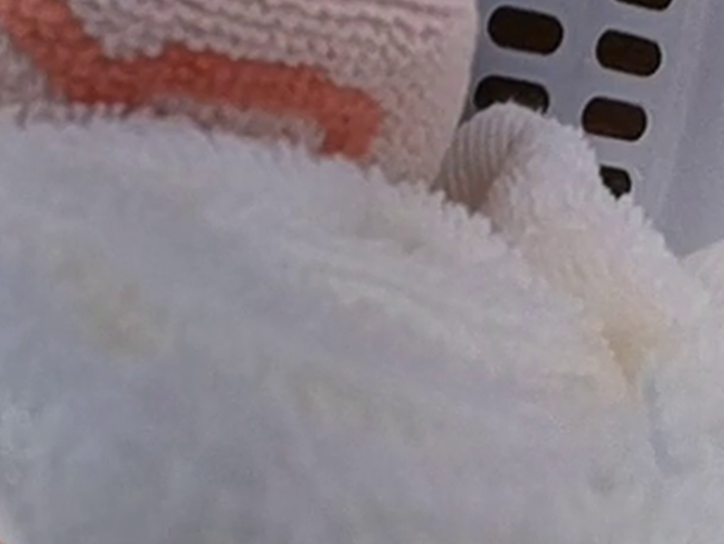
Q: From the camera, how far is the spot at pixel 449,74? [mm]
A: Roughly 62 millimetres.
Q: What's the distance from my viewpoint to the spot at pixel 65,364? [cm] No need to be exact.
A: Roughly 4 centimetres.
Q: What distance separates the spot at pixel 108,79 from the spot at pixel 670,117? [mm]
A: Roughly 88 millimetres.
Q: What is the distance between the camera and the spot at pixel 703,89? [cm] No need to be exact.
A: Roughly 11 centimetres.
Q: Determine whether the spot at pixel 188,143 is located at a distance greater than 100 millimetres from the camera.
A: No.
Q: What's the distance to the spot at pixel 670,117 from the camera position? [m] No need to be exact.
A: Roughly 0.11 metres.
